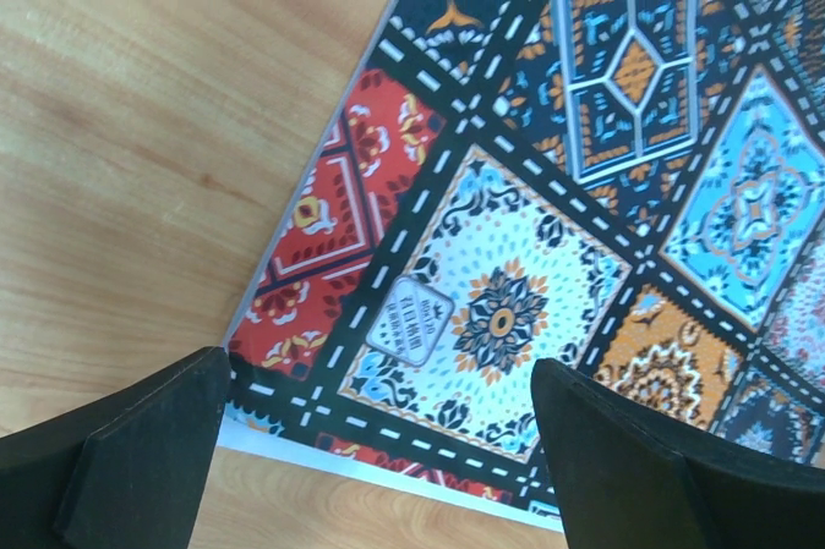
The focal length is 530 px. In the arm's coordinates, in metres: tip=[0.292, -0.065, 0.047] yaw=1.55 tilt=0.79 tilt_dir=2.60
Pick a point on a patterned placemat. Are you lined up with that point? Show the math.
Patterned placemat: pixel (591, 196)
Going straight down, the gripper lands at: (327, 330)
Error right in the image ≈ 0.118 m
Error up in the image ≈ 0.046 m
Image right, in the arm's axes = (cos(yaw), sin(yaw)) = (cos(1.55), sin(1.55)) = (0.021, 1.000)
Image up, in the arm's axes = (-sin(yaw), cos(yaw)) = (-1.000, 0.021)
Move = error right × image right + error up × image up = 0.118 × (0.021, 1.000) + 0.046 × (-1.000, 0.021) = (-0.044, 0.119) m
New position = tip + move = (0.292, -0.065) + (-0.044, 0.119) = (0.248, 0.054) m
Distance to move = √((-0.044)² + 0.119²) = 0.127 m
Lined up (within 0.02 m)? 0.127 ≥ 0.02, so no
